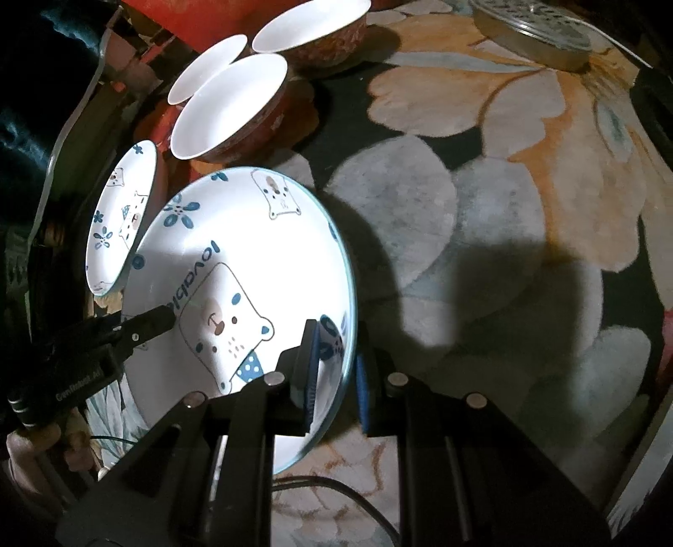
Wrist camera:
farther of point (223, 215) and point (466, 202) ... Point (223, 215)
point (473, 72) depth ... 0.137 m
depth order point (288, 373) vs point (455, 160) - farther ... Point (455, 160)
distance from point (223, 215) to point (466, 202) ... 0.154 m
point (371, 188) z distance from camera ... 0.148 m
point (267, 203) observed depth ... 0.148 m
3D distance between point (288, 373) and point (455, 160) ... 0.144 m
